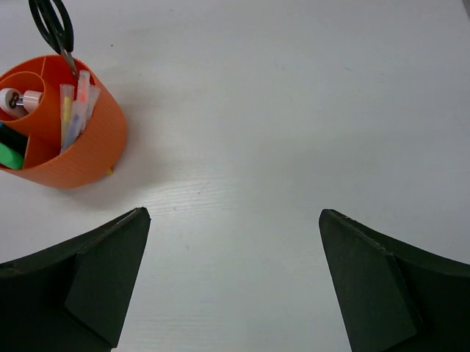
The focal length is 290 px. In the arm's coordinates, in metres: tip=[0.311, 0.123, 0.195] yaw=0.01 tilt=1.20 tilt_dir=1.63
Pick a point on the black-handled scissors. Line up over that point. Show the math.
Black-handled scissors: pixel (51, 26)
Where the gripper would land: (254, 250)
Gap right in the image ≈ -0.204 m
Gap up in the image ≈ 0.222 m
Image right, in the arm's axes = (cos(yaw), sin(yaw)) = (cos(0.01), sin(0.01)) = (1.000, 0.010)
Image up, in the arm's axes = (-sin(yaw), cos(yaw)) = (-0.010, 1.000)
Move = gap right × image right + gap up × image up = -0.204 × (1.000, 0.010) + 0.222 × (-0.010, 1.000) = (-0.206, 0.220) m
Goal = tip + move = (0.311, 0.123) + (-0.206, 0.220) = (0.105, 0.343) m
Distance to move = √((-0.206)² + 0.220²) = 0.301 m
Lined up before moving (within 0.02 m)? 0.301 ≥ 0.02, so no
